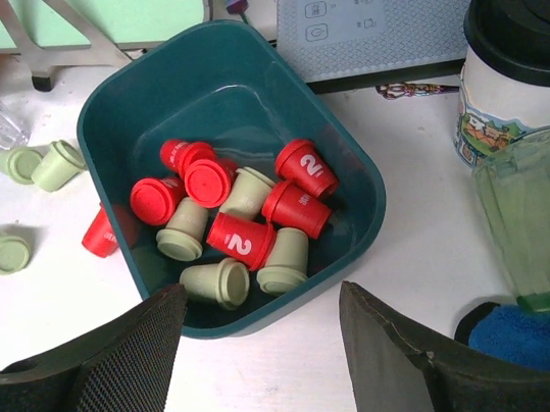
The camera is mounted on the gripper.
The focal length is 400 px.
If this photo were cut into a left photo and a right photo, which one, right or left, would the blue cloth at column 537, row 341 mostly fit into? -> Right
Was the camera aimed too far right to have the blue cloth at column 537, row 341 centred? -> No
